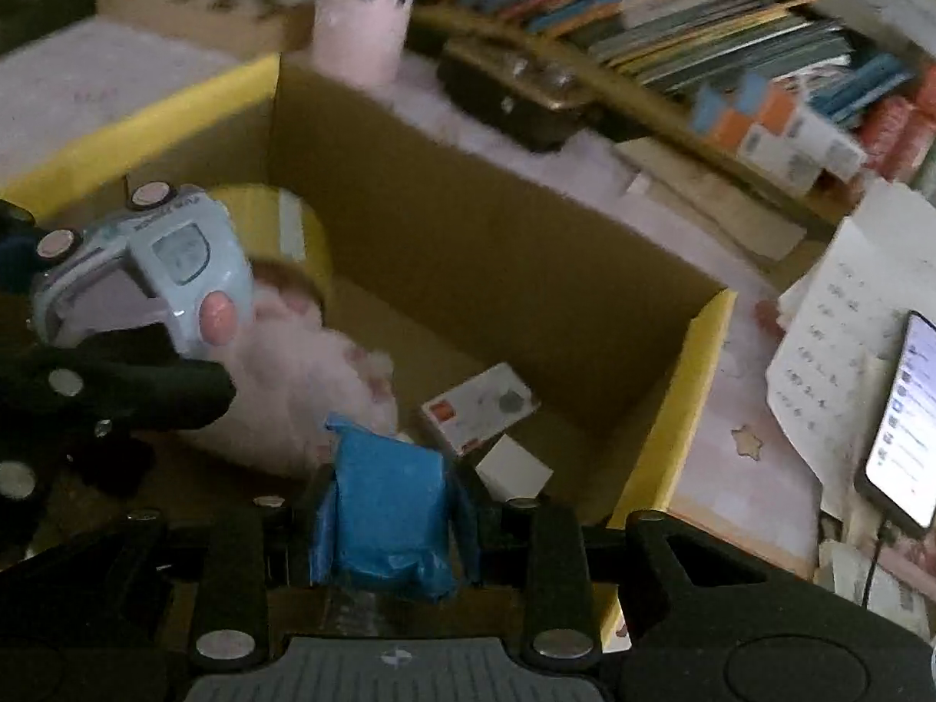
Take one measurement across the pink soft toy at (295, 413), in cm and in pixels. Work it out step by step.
Actual span ≈ 5.8 cm
Edge pixels: (275, 474), (325, 328)
Apparent span = √((325 − 275)² + (474 − 328)²) = 154 px
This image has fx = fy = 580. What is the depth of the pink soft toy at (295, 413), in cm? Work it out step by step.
Distance = focal length × actual span ÷ apparent span = 580 × 5.8 ÷ 154 = 21.8 cm
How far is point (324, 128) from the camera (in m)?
0.262
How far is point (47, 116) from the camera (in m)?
0.401
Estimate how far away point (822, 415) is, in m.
0.293
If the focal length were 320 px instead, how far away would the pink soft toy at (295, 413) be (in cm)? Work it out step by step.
Distance = focal length × actual span ÷ apparent span = 320 × 5.8 ÷ 154 = 12.1 cm
